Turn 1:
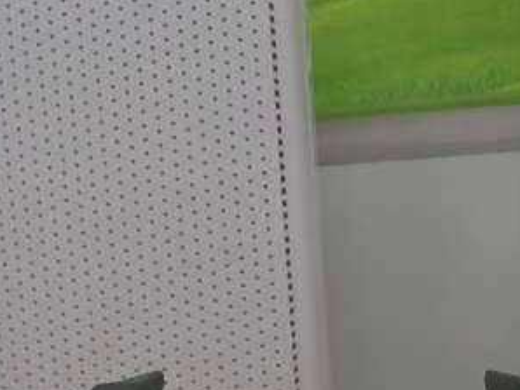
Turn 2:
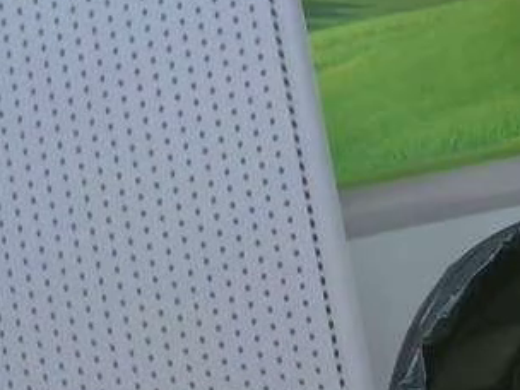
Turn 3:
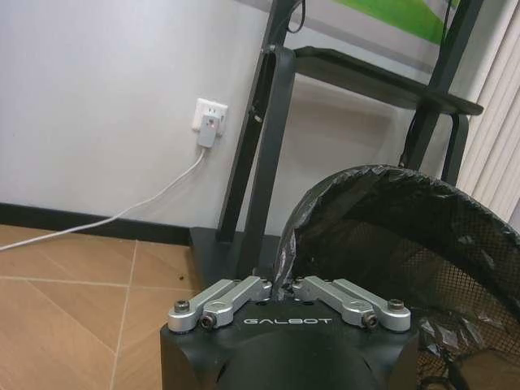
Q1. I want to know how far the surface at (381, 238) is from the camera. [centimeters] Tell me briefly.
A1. I'd estimate 28 cm.

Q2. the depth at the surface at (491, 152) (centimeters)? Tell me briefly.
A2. The depth is 102 cm.

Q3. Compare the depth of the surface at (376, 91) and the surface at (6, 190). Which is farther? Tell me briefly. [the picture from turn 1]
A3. The surface at (376, 91), by depth.

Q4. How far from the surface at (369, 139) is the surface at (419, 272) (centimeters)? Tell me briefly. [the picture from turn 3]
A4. Just about 83 cm.

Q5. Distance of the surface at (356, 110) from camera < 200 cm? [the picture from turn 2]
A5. yes

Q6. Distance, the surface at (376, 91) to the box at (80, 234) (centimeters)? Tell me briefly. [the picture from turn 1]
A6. About 67 cm.

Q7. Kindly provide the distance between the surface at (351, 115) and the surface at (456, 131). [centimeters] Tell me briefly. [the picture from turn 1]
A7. approx 20 cm

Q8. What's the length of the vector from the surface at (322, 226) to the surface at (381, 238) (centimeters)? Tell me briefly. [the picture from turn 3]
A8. 6 cm or so.

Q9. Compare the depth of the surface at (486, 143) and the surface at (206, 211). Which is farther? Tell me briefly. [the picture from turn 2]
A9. It's the surface at (486, 143).

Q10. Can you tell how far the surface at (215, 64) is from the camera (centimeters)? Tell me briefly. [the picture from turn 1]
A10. 80 cm from the camera.

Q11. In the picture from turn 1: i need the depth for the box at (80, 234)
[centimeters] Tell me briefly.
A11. Approximately 83 cm.

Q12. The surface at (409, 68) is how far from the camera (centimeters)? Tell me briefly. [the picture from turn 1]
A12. The camera is 128 cm from the surface at (409, 68).

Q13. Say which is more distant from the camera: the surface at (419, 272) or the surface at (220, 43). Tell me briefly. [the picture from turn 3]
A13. The surface at (220, 43) is further.

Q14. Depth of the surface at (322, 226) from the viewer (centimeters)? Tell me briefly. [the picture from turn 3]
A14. The depth is 25 cm.

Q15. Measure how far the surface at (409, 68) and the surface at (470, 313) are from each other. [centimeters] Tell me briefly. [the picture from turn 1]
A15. ~48 cm

